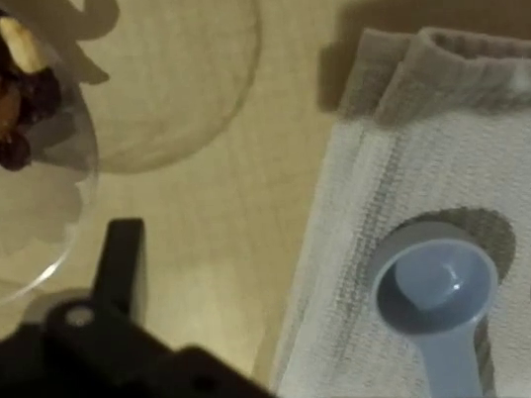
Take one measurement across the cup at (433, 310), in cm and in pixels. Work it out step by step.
Real size: about 3.8 cm
Edge pixels: (373, 302), (483, 317)
Apparent size = sqrt((483 - 373)^2 + (317 - 302)^2) = 111 px
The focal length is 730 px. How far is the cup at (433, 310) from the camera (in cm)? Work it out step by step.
Depth = focal length * real size / apparent size = 730 * 3.8 / 111 = 25.0 cm
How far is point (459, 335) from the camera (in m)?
0.257
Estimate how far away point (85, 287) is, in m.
0.266
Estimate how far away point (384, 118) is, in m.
0.225
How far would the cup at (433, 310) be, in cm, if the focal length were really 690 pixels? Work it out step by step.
Depth = focal length * real size / apparent size = 690 * 3.8 / 111 = 23.6 cm
